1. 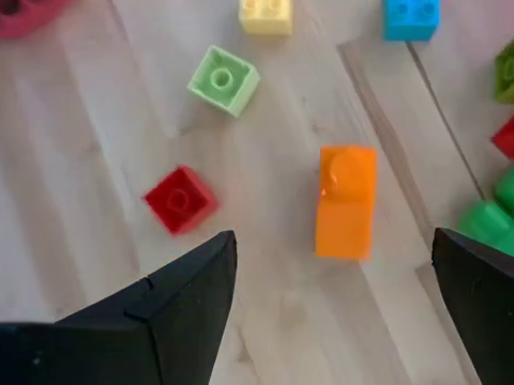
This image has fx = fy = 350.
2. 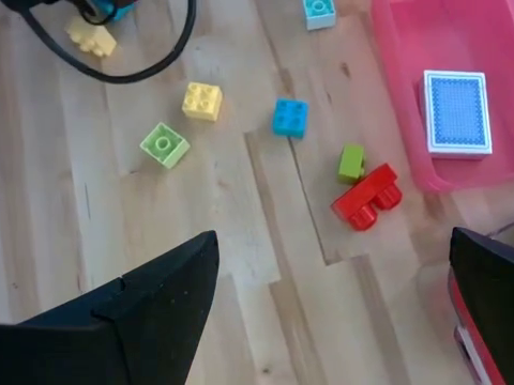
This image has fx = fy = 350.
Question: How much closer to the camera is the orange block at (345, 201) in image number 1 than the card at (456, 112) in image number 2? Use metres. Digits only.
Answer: 0.169

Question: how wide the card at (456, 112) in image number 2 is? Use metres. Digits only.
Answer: 0.063

